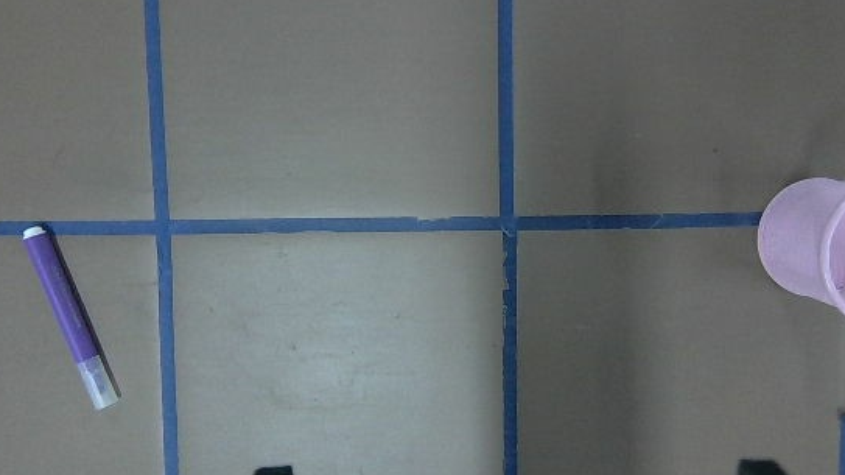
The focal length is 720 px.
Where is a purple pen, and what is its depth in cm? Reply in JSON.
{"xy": [70, 337], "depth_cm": 50.5}
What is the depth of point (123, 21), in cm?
49.3
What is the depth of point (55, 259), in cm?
50.3
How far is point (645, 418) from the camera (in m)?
0.52
